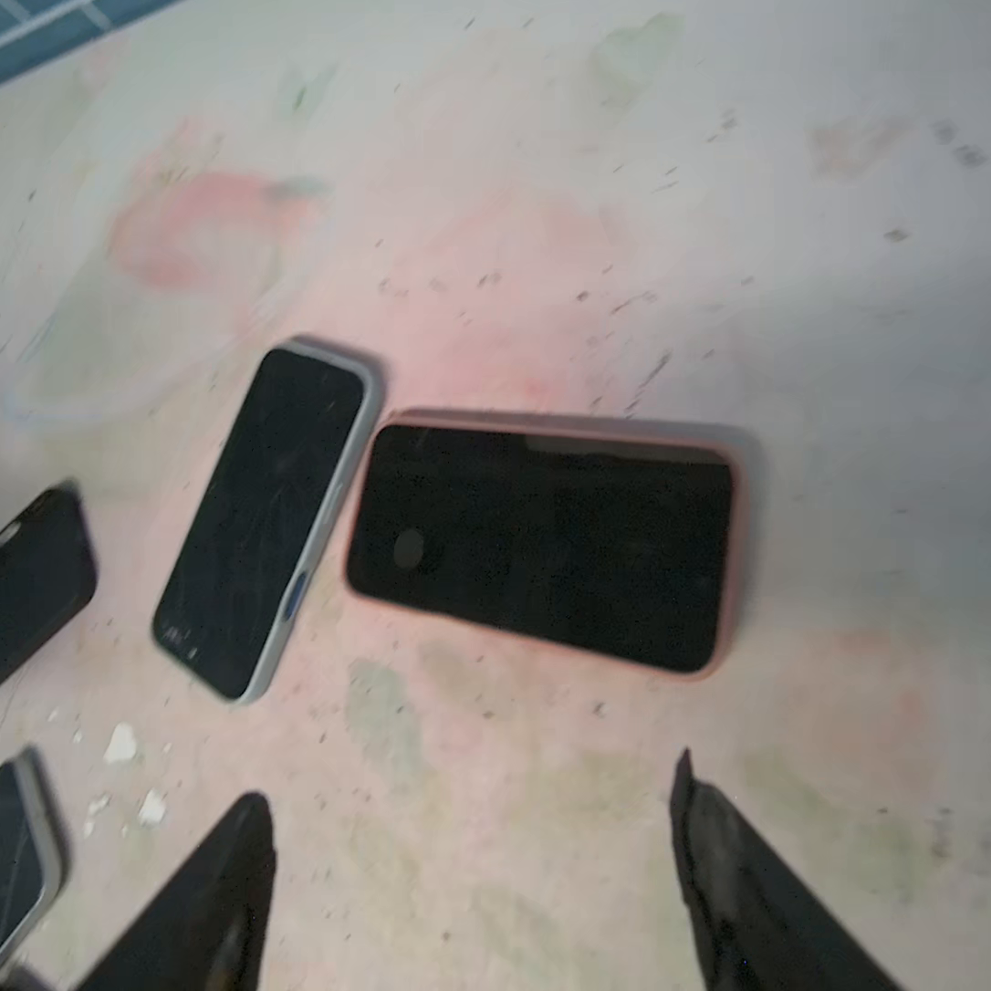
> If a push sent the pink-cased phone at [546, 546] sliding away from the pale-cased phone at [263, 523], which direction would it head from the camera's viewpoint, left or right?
right
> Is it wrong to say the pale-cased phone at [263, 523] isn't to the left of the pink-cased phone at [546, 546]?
yes
